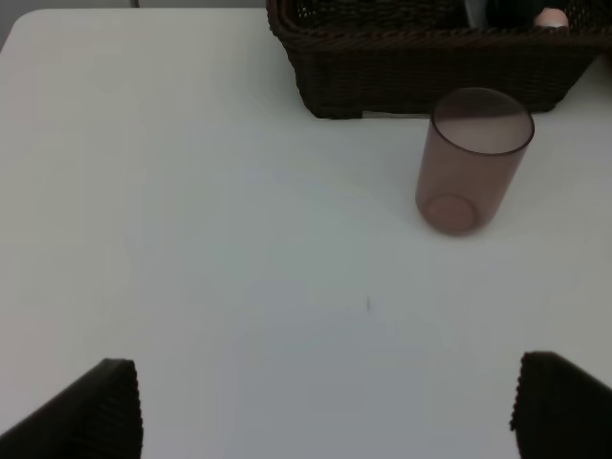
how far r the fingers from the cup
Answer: approximately 27.7 centimeters
